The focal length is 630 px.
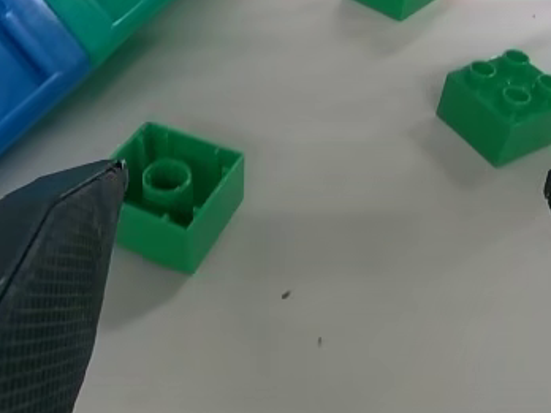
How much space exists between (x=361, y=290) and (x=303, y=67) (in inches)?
4.04

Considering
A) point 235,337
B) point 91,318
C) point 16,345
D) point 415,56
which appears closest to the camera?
point 16,345

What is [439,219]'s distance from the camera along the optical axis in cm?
19.1

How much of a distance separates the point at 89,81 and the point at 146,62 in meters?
0.023

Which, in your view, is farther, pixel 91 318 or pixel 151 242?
pixel 151 242

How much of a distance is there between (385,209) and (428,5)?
12.8 cm

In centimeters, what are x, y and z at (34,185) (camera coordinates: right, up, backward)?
(-3.2, 0.3, -8.3)

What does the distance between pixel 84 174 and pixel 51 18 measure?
0.347 feet

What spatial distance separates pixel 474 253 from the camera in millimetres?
182

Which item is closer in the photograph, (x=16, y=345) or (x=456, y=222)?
(x=16, y=345)

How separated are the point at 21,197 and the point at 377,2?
21.9 centimetres

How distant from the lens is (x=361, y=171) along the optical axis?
0.203 m

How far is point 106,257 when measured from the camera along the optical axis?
0.096 metres

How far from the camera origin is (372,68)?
24.0cm

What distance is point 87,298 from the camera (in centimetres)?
8.7

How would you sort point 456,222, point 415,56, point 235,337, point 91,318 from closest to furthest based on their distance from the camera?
1. point 91,318
2. point 235,337
3. point 456,222
4. point 415,56

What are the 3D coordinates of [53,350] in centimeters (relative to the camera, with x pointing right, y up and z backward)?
(-2.6, -1.7, -7.5)

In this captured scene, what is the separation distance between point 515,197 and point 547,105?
0.108ft

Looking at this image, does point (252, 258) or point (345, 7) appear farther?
point (345, 7)

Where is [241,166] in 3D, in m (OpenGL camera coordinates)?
(-0.010, 0.011, -0.175)

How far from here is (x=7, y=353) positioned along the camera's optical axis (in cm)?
6.5

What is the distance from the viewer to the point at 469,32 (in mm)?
260

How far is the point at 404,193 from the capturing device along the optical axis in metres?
0.197
